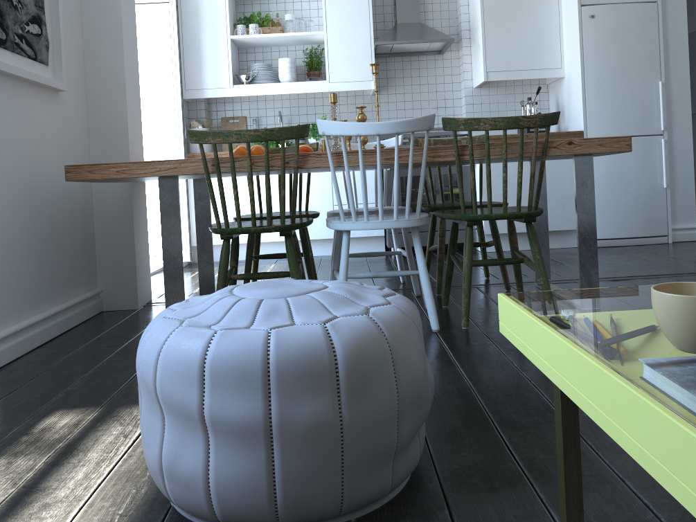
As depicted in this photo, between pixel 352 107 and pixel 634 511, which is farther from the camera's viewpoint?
pixel 352 107

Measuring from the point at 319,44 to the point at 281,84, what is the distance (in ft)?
2.05

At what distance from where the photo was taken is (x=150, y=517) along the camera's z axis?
119 cm

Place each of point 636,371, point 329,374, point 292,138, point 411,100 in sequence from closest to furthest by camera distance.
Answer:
1. point 329,374
2. point 292,138
3. point 411,100
4. point 636,371

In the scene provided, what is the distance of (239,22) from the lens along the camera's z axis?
5.13 m

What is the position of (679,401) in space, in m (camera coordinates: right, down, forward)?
(4.31, 1.81, 8.19)

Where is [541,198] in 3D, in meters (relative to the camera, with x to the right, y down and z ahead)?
(1.00, -0.32, 3.13)

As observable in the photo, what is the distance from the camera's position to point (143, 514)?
120 cm

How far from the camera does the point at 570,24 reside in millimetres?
4508

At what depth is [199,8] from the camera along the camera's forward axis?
474 cm

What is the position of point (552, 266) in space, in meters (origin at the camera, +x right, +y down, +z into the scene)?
(1.26, 0.03, 3.79)

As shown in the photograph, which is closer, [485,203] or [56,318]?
[56,318]

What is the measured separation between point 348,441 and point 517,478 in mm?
403

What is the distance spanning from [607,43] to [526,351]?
4.22 m

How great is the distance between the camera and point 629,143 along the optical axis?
2358 mm

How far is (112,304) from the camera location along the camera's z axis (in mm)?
3162

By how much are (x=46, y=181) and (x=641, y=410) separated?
8.60ft

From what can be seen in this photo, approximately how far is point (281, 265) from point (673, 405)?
634cm

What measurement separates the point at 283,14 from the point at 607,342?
5.34m

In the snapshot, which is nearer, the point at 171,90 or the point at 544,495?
the point at 544,495

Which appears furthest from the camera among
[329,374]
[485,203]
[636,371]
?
[636,371]

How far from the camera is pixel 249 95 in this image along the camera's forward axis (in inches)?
191

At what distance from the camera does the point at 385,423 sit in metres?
1.11
